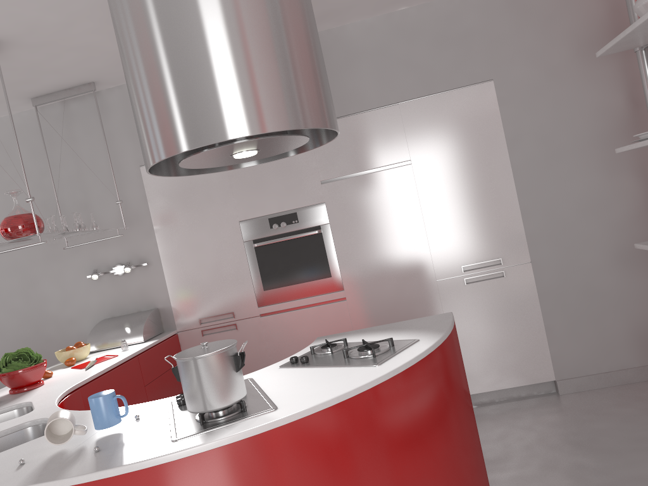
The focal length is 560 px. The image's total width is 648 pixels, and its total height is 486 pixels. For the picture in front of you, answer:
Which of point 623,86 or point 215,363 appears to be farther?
point 623,86

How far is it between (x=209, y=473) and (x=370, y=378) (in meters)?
0.54

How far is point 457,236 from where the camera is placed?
3.59 meters

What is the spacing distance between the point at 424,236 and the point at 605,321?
4.07 feet

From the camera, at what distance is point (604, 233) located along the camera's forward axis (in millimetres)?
3476

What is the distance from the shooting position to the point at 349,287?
3705mm

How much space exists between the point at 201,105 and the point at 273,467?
1.00 meters

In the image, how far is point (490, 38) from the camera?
138 inches

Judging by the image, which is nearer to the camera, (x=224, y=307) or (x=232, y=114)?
(x=232, y=114)

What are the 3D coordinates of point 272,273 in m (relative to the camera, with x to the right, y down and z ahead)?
(-0.35, 0.20, 3.77)

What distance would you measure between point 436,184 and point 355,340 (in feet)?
5.36

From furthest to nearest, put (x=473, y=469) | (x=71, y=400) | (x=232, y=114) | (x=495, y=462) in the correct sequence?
(x=495, y=462) > (x=71, y=400) > (x=473, y=469) > (x=232, y=114)

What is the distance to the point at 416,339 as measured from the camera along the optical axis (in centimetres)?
205

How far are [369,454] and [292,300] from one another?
2159 millimetres

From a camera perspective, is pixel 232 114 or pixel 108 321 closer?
pixel 232 114

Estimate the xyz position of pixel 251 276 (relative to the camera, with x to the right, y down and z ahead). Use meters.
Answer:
(-0.49, 0.22, 3.79)

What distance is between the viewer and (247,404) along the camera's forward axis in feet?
5.56

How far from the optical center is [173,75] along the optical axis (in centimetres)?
157

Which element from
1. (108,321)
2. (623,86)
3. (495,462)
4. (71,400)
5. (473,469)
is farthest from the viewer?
(108,321)

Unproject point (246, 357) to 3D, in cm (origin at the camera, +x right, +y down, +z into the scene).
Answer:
(-53, 78, 382)

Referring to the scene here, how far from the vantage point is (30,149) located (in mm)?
3945

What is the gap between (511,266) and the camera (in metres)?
3.56

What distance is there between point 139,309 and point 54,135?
135 centimetres
